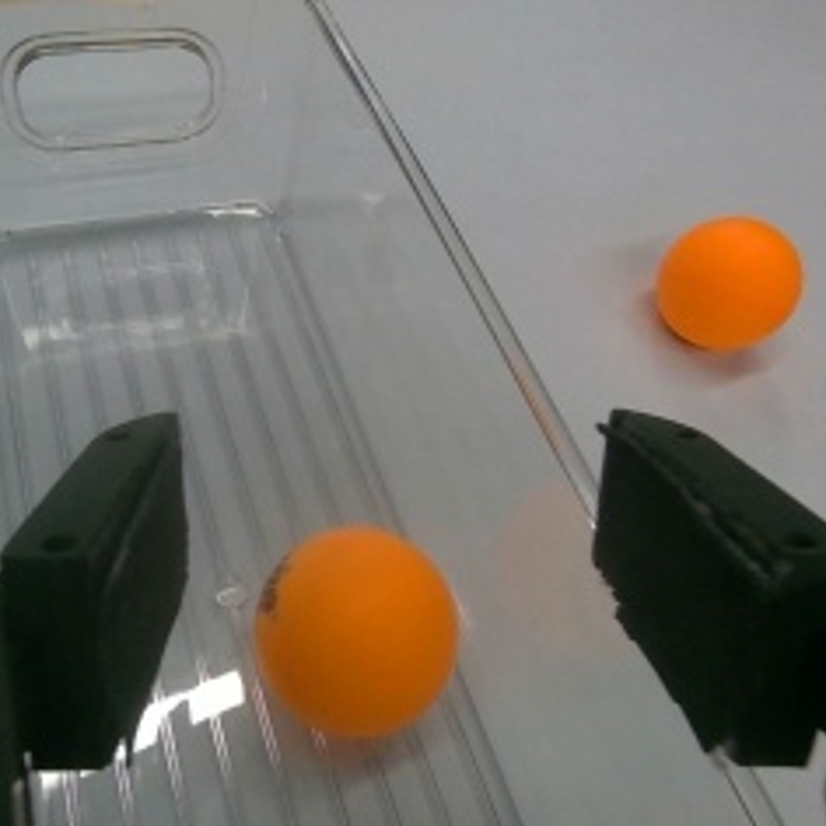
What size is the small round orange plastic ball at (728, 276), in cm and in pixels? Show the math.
Actual size ≈ 3.8 cm
Endpoints: (728, 218), (728, 348)
Size in pixels = 348 - 218 = 130 px
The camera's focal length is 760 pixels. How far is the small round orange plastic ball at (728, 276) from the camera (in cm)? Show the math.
Depth = focal length * actual size / size in pixels = 760 * 3.8 / 130 = 22.2 cm
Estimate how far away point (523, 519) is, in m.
0.200
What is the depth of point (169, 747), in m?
0.161
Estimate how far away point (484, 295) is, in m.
0.241
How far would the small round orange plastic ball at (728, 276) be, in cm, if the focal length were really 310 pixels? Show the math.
Depth = focal length * actual size / size in pixels = 310 * 3.8 / 130 = 9.1 cm
